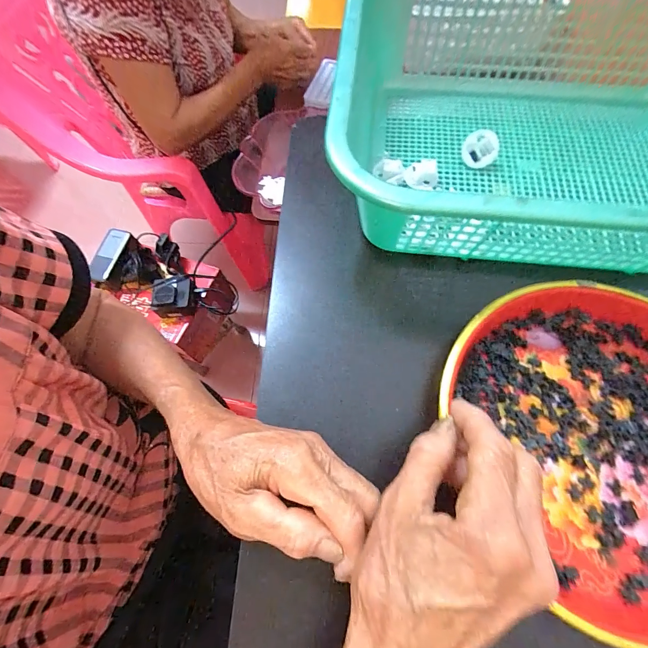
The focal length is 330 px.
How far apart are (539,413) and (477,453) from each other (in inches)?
4.53

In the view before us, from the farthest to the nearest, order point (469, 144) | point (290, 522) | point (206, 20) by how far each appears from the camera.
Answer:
point (206, 20) > point (469, 144) > point (290, 522)

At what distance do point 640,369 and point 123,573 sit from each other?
0.47m

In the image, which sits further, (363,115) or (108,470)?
(363,115)

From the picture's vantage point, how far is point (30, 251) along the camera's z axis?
0.22m

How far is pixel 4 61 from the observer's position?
677 millimetres

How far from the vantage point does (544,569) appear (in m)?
0.14

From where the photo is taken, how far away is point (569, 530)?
21.5 cm

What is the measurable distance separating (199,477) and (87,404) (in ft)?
0.51

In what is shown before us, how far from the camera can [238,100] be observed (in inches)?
30.16

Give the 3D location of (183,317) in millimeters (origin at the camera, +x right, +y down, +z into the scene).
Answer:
(-304, -13, 713)

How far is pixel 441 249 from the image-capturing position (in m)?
0.28

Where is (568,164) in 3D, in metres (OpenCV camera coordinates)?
(0.247, -0.161, 0.333)

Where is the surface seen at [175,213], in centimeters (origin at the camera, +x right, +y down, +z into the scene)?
(-43.4, -32.1, 96.0)

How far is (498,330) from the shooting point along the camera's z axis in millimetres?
263

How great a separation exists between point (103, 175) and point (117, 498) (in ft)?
2.44

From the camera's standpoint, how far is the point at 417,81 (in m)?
0.38

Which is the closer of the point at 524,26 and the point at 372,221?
the point at 372,221

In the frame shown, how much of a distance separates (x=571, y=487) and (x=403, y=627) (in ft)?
0.54

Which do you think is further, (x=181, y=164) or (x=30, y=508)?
(x=181, y=164)

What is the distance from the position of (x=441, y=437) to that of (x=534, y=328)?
0.15 metres

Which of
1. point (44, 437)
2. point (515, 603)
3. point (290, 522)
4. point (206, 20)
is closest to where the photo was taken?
point (515, 603)

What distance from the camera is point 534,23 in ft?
1.06
